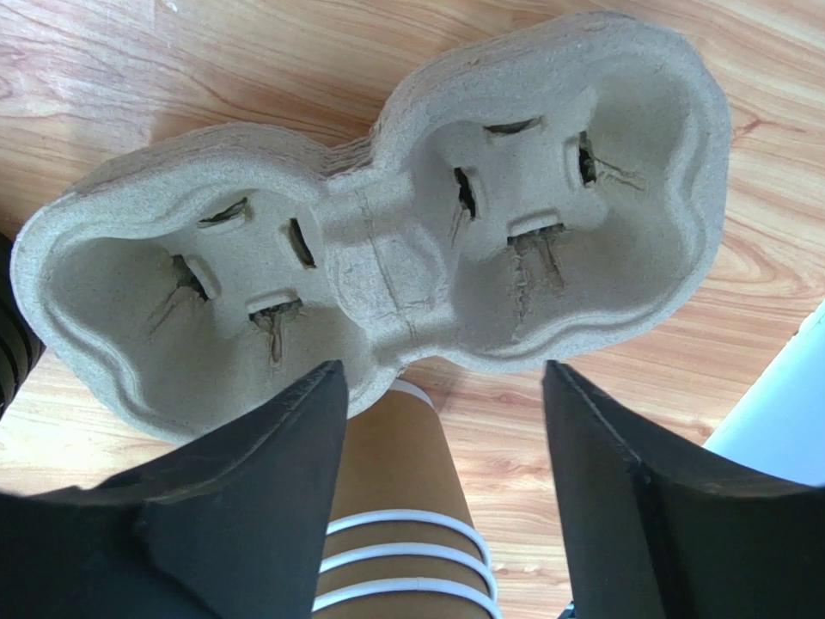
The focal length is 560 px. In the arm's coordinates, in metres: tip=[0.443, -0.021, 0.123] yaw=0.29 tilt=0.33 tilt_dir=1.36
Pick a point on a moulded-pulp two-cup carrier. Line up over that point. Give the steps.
Moulded-pulp two-cup carrier: at (556, 248)
Where the gripper would land: (403, 211)
Error right in the picture ≈ 0.052 m
Error up in the picture ≈ 0.002 m
Picture right, in the arm's axes = (cos(yaw), sin(yaw)) = (cos(0.29), sin(0.29)) = (0.958, 0.286)
Picture up, in the arm's axes = (-sin(yaw), cos(yaw)) = (-0.286, 0.958)
Move = error right · picture right + error up · picture up = 0.052 · (0.958, 0.286) + 0.002 · (-0.286, 0.958) = (0.049, 0.017) m
Goal = tip + move = (0.443, -0.021) + (0.049, 0.017) = (0.492, -0.004) m
Distance to move = √(0.049² + 0.017²) = 0.052 m
Lined up to begin with (within 0.02 m)? 0.052 ≥ 0.02, so no
